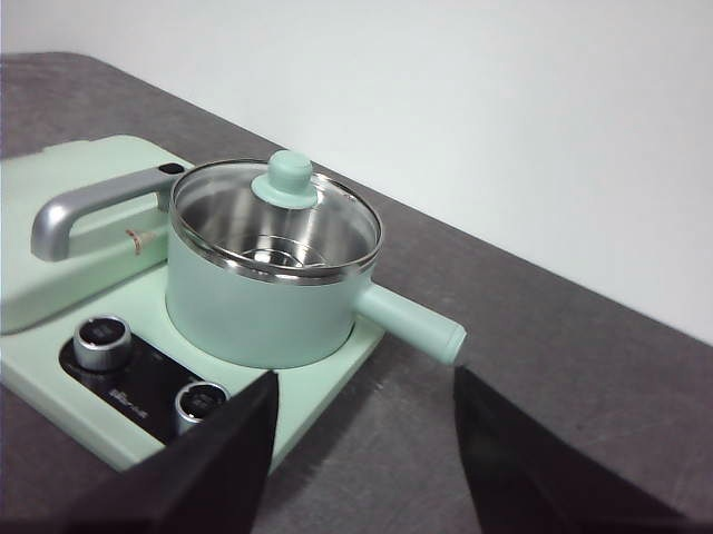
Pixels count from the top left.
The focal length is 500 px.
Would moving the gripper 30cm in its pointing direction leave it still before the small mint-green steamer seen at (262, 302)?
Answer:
No.
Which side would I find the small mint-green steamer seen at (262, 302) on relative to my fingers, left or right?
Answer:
The small mint-green steamer seen at (262, 302)? left.
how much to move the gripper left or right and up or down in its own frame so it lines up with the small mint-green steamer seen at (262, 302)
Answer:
Go 6.8cm left and 6.8cm down.
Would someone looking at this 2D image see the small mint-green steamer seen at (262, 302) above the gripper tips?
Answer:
Yes.
